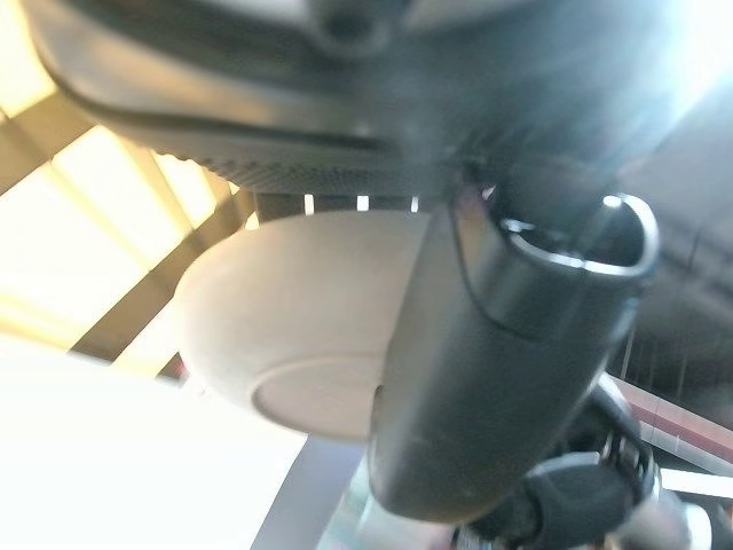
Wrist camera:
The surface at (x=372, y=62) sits 4.7 centimetres from the camera.
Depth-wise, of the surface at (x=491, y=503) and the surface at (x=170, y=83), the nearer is the surface at (x=170, y=83).
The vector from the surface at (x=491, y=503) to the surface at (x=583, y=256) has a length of 6.4 centimetres.
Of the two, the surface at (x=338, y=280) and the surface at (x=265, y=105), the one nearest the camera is the surface at (x=265, y=105).
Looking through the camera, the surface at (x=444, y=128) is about 5.6 centimetres away.
